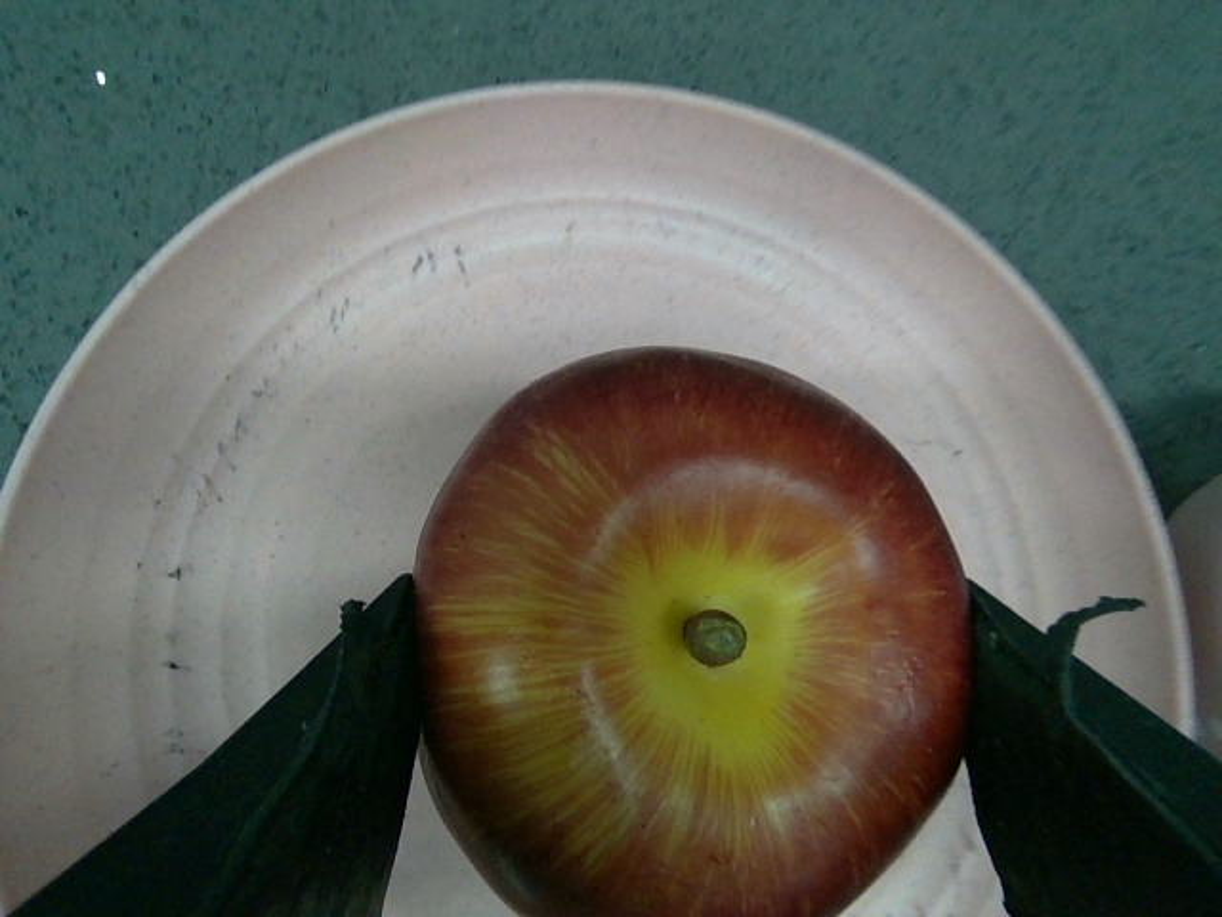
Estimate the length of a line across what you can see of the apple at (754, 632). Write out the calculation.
True span ≈ 6.4 cm
Opposite edges: (419, 632), (969, 632)
Apparent span = 969 - 419 = 550 px
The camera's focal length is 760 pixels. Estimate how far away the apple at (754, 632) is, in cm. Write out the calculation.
Depth = focal length × true span / apparent span = 760 × 6.4 / 550 = 8.8 cm
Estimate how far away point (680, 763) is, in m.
0.08
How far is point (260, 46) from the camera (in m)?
0.20
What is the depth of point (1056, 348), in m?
0.17
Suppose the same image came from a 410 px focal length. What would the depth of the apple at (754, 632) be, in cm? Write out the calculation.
Depth = focal length × true span / apparent span = 410 × 6.4 / 550 = 4.8 cm
